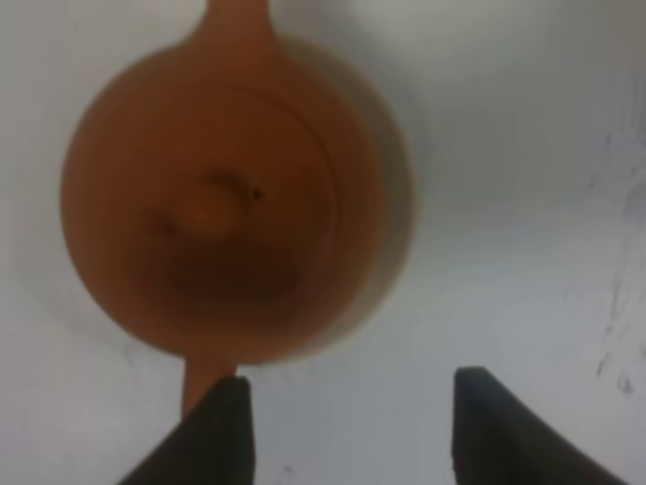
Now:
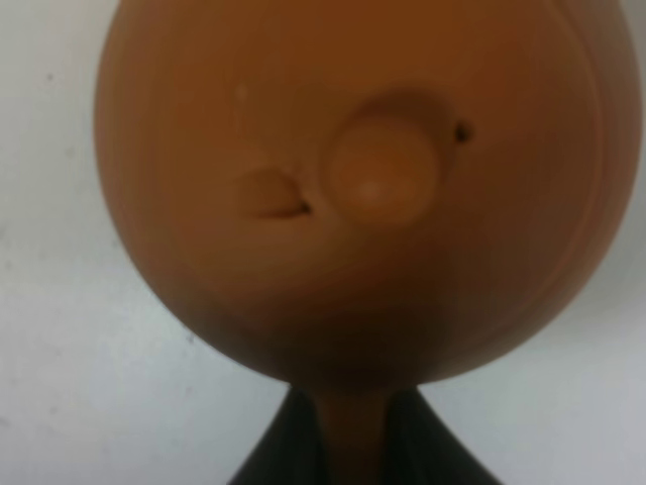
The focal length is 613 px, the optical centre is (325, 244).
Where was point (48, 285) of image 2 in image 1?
[19, 324]
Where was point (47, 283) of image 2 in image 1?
[19, 322]
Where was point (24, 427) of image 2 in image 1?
[0, 443]
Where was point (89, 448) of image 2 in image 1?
[52, 455]
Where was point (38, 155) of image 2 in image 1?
[12, 226]
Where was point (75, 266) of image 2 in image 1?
[39, 307]
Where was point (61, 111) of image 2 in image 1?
[29, 194]
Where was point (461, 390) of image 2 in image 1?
[335, 376]
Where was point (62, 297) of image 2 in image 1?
[29, 333]
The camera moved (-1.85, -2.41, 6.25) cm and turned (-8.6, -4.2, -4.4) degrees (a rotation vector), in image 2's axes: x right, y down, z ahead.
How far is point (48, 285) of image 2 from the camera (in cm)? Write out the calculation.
Same point in image 1: (19, 324)
Lens distortion: small
With the camera's turn undone = (19, 324) rotated by (8.6, 4.2, 4.4) degrees = (73, 209)
Parallax in y = 209 − 285 = -76 px
Pixels from centre = 209 − 244 = -35 px
Depth = (focal length × move down − pixels from centre × move ahead) / parallax = (613 × (-2.41) − (-35) × 6.25) / (-76) = (-1477.33 − (-218.75)) / (-76) = -1258.58 / (-76) = 16.6 cm
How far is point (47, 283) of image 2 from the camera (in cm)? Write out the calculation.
Same point in image 1: (19, 322)
Lens distortion: small
With the camera's turn undone = (19, 322) rotated by (8.6, 4.2, 4.4) degrees = (73, 207)
Parallax in y = 207 − 283 = -76 px
Pixels from centre = 207 − 244 = -37 px
Depth = (focal length × move down − pixels from centre × move ahead) / parallax = (613 × (-2.41) − (-37) × 6.25) / (-76) = (-1477.33 − (-231.25)) / (-76) = -1246.08 / (-76) = 16.4 cm
